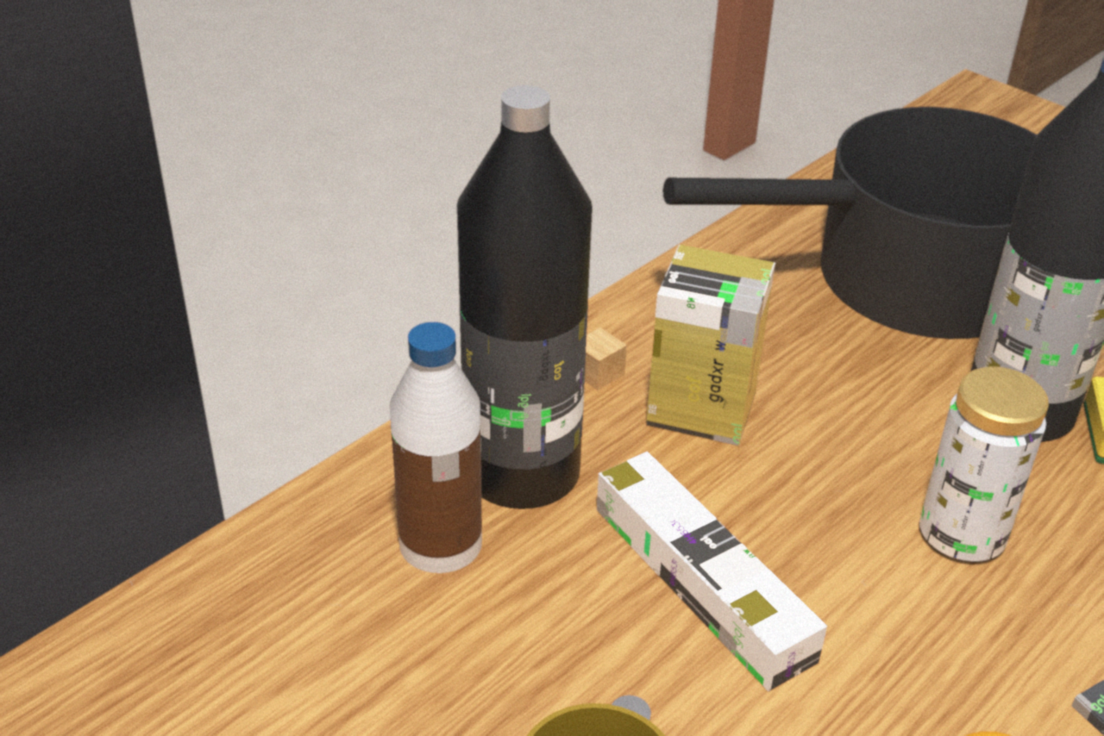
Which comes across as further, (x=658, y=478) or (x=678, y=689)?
(x=658, y=478)

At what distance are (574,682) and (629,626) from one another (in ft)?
0.20

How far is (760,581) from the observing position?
907 millimetres

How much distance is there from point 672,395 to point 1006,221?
1.398 ft

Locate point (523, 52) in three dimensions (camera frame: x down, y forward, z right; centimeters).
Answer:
(-74.5, 325.8, -6.8)

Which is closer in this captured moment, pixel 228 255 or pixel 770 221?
pixel 770 221

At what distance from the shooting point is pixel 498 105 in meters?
3.05

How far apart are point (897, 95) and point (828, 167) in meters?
1.86

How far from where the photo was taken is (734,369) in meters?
1.02

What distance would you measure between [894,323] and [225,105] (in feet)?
7.13

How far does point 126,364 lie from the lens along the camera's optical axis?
5.534 feet

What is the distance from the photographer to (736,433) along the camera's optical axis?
1059 mm

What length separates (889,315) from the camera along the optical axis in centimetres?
118.0

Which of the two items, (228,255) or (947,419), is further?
(228,255)

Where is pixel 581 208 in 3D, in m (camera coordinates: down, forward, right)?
(-0.101, 0.879, 0.019)

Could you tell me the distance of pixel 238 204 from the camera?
272.1 centimetres

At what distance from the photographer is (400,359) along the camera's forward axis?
2355 millimetres
